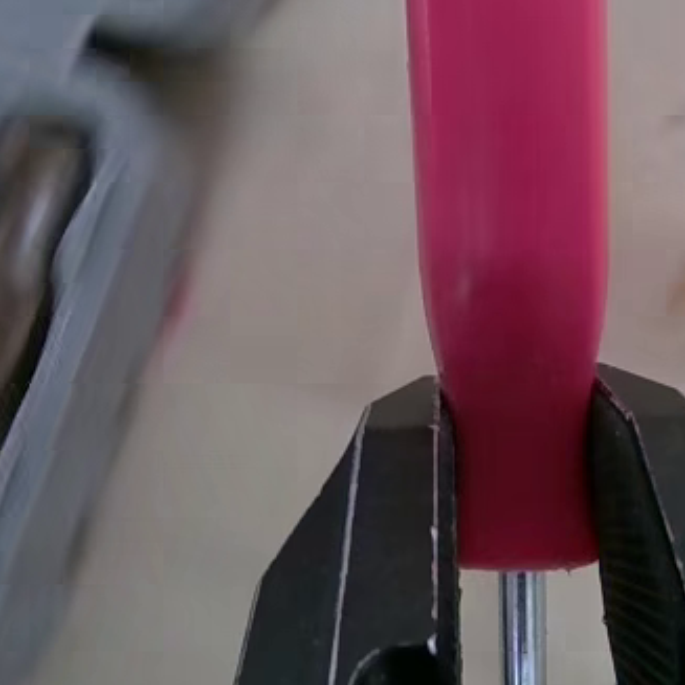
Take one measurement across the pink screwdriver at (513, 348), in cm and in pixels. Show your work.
Real size ≈ 1.7 cm
Edges: (435, 350), (598, 347)
Apparent size = √((598 − 435)² + (350 − 347)²) = 163 px
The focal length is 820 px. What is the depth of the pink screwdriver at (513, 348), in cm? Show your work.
Depth = focal length × real size / apparent size = 820 × 1.7 / 163 = 8.6 cm
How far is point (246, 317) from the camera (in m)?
0.129
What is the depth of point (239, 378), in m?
0.129
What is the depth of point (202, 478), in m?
0.130
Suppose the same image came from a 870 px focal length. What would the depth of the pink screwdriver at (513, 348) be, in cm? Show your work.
Depth = focal length × real size / apparent size = 870 × 1.7 / 163 = 9.1 cm
